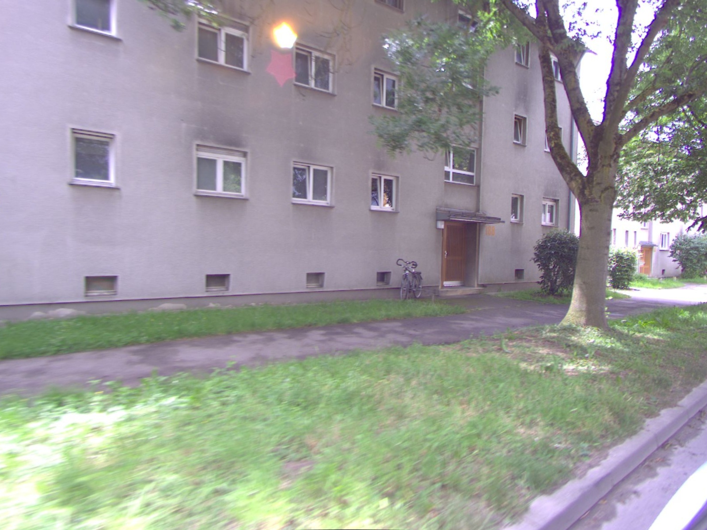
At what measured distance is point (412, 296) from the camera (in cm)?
1293

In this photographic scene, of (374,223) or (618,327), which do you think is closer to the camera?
(618,327)

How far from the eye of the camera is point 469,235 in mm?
15043

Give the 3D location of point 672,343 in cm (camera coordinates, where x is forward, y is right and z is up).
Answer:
(647, 469, -111)

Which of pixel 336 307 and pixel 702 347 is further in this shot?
pixel 336 307

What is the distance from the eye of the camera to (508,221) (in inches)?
613

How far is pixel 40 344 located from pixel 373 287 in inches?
316

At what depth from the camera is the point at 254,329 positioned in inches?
292

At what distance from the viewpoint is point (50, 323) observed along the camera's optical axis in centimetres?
714

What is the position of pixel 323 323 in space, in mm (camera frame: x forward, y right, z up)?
(8163, -554, -1045)

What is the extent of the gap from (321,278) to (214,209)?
3279 mm

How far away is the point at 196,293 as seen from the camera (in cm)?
946

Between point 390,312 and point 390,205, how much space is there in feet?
14.2

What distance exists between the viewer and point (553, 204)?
17732mm

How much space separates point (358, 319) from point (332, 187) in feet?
13.3

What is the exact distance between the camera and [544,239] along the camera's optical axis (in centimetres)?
1494

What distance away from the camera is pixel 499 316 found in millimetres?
9934

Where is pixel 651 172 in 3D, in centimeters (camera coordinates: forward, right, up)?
(1450, 985, 296)

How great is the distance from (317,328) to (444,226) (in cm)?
801

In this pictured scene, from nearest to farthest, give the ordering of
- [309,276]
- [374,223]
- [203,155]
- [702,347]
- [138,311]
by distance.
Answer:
[702,347]
[138,311]
[203,155]
[309,276]
[374,223]

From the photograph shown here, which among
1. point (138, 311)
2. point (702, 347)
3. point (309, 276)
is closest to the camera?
point (702, 347)

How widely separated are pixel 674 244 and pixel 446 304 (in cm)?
2774

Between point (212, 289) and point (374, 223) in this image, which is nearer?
point (212, 289)
